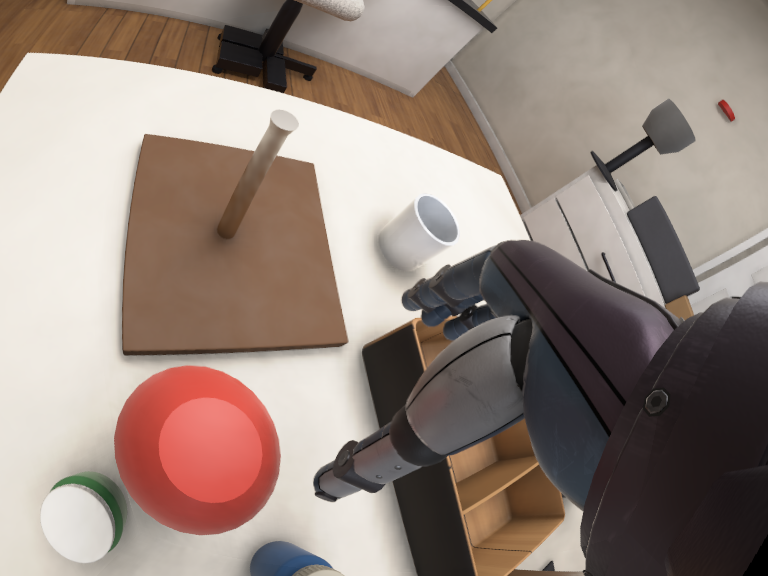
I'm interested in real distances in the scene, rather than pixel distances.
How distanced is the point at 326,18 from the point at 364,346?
85.61 inches

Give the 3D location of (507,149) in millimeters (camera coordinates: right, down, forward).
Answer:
(1102, -1236, 2944)

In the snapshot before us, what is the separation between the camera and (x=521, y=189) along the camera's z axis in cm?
280.3

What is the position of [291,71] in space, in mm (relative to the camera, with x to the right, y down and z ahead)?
(-532, -1245, 1781)

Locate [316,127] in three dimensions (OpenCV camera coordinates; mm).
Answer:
(-102, -243, 505)

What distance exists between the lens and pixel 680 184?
5.902 ft

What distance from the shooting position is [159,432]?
0.068 metres

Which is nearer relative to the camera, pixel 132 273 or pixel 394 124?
pixel 132 273

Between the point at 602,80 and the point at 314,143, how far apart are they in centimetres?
287.8

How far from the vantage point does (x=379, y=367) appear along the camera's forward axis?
14.24 inches

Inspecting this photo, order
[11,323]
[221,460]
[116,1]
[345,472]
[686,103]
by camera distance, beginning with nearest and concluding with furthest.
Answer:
1. [221,460]
2. [345,472]
3. [11,323]
4. [116,1]
5. [686,103]

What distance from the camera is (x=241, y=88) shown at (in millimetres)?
445

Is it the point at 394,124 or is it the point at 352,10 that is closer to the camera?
the point at 352,10

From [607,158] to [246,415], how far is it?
114.74 inches

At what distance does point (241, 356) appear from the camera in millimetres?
309

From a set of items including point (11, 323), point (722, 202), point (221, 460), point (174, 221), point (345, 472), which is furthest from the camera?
point (722, 202)

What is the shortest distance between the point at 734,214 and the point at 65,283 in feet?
9.350

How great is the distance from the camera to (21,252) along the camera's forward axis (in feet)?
0.671

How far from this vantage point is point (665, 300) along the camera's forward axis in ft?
4.581

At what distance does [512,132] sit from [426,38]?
126.3 centimetres

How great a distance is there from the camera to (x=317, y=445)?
31.6 centimetres

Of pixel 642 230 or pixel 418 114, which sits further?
pixel 418 114

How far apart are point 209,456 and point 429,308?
0.119 meters
